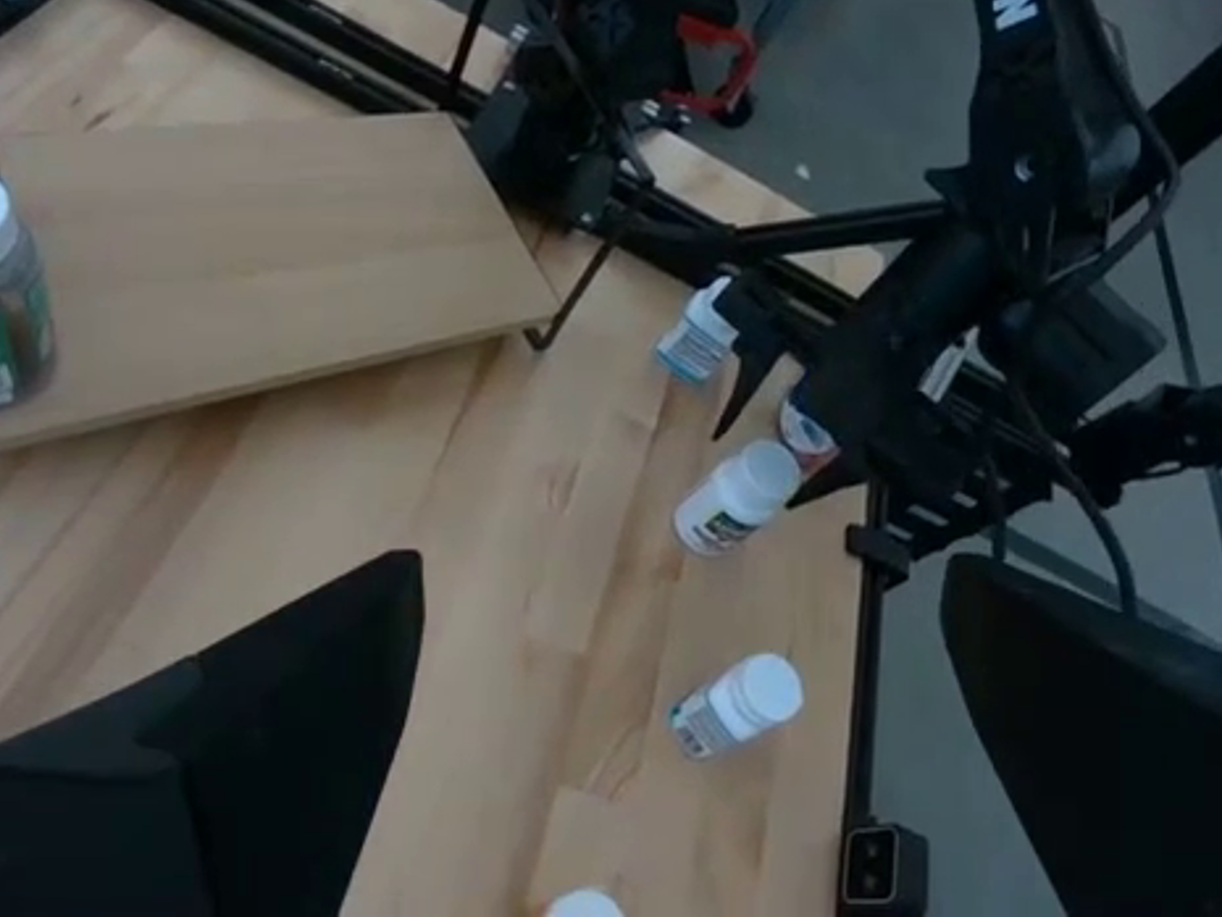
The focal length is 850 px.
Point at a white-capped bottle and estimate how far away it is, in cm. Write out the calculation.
Position in the image: (747, 705)
Opposite edges: (720, 675), (754, 738)
Apparent size = √((754 - 720)² + (738 - 675)²) = 72 px
Real size ≈ 3.9 cm
Distance from the camera = focal length · real size / apparent size = 850 · 3.9 / 72 = 46.0 cm
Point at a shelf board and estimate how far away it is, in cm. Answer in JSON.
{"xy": [279, 250], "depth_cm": 53.2}
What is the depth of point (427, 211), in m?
0.60
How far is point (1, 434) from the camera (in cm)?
41.4
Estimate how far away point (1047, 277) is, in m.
0.41
